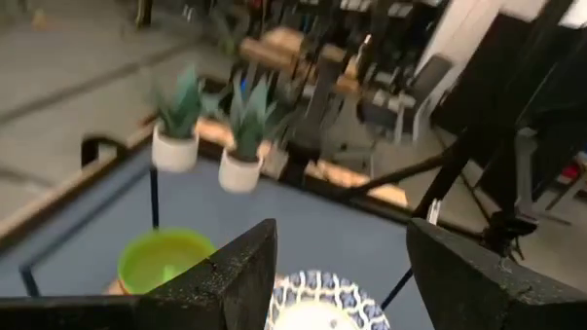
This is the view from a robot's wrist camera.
The distance separating the green bowl @ x=164, y=262 from the fingertips is 41.3 cm.
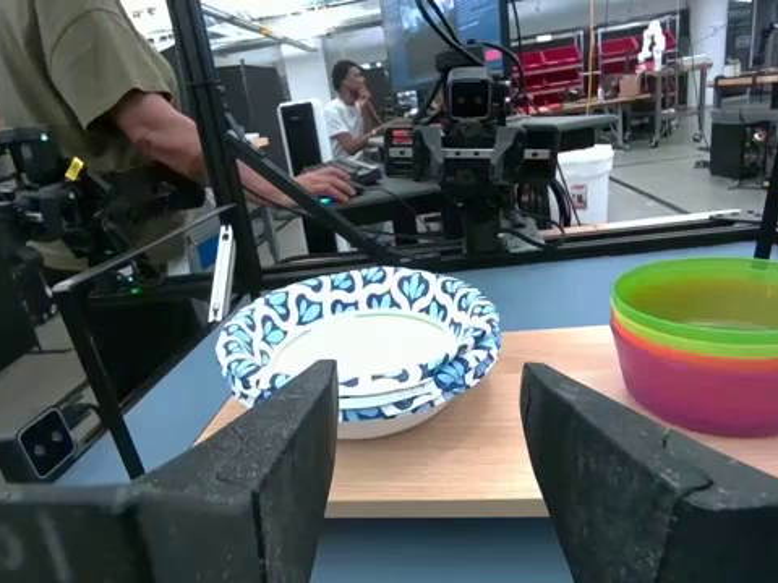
The distance separating the board @ x=465, y=446 from the fingertips is 21.3 cm.
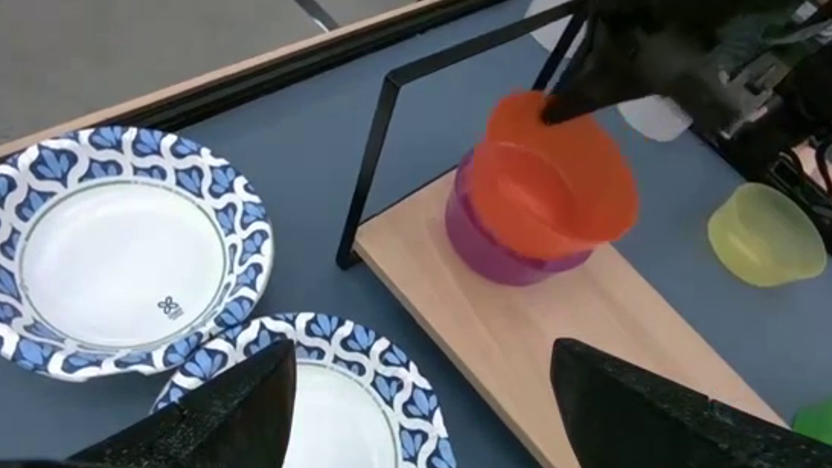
The distance separating the purple bowl @ x=500, y=258 from the fingertips is 25.4 cm.
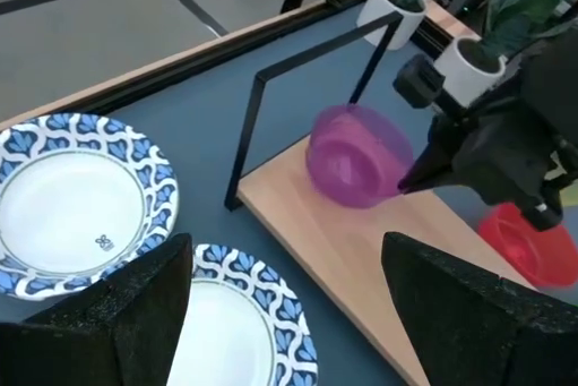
The distance separating the purple bowl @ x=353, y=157 from the fingertips is 29.1 cm.
